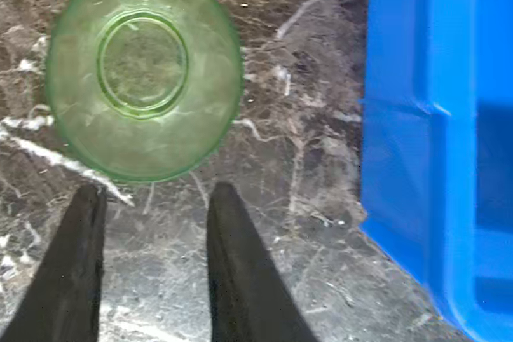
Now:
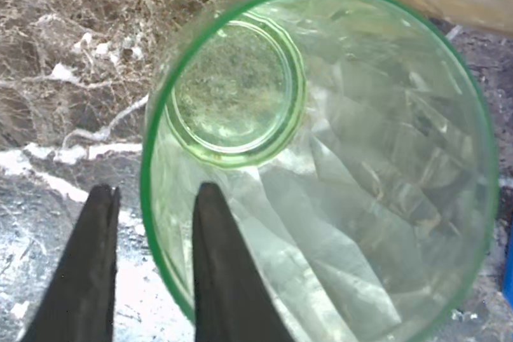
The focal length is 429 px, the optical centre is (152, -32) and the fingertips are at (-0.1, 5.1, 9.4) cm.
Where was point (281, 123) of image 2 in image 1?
[180, 86]
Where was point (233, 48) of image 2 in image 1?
[143, 37]
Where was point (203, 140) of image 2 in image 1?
[127, 103]
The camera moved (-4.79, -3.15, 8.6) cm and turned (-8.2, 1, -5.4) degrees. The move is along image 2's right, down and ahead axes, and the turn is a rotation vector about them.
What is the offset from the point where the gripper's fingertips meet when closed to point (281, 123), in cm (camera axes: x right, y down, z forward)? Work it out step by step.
Match in image 1: (180, 86)
Lens distortion: small
With the camera's turn undone = (180, 86) rotated by (8.2, -1, 5.4) degrees = (164, 24)
Shift in x = 164 − 281 = -117 px
Pixels from centre = 164 − 152 = 12 px
Depth = (focal length × move right − pixels from centre × move ahead) ÷ shift = (429 × (-4.79) − 12 × 8.6) ÷ (-117) = (-2054.91 − 103.2) ÷ (-117) = -2158.11 ÷ (-117) = 18.4 cm
Right of the camera ≈ 5.5 cm
Down from the camera ≈ 6.2 cm
Offset = (right, down, depth) − fingertips = (5.5, 6.2, 18.4) − (-0.1, 5.1, 9.4) = (5.6, 1.1, 9.0) cm
Is that point where the fingertips would close? no
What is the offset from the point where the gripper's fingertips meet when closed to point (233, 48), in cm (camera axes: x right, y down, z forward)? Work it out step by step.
Match in image 1: (143, 37)
Lens distortion: small
With the camera's turn undone = (143, 37) rotated by (8.2, -1, 5.4) degrees = (132, -26)
Shift in x = 132 − 233 = -101 px
Pixels from centre = 132 − 152 = -20 px
Depth = (focal length × move right − pixels from centre × move ahead) ÷ shift = (429 × (-4.79) − (-20) × 8.6) ÷ (-101) = (-2054.91 − (-172)) ÷ (-101) = -1882.91 ÷ (-101) = 18.6 cm
Right of the camera ≈ 3.5 cm
Down from the camera ≈ 3.2 cm
Offset = (right, down, depth) − fingertips = (3.5, 3.2, 18.6) − (-0.1, 5.1, 9.4) = (3.6, -1.9, 9.2) cm
Is that point where the fingertips would close? no
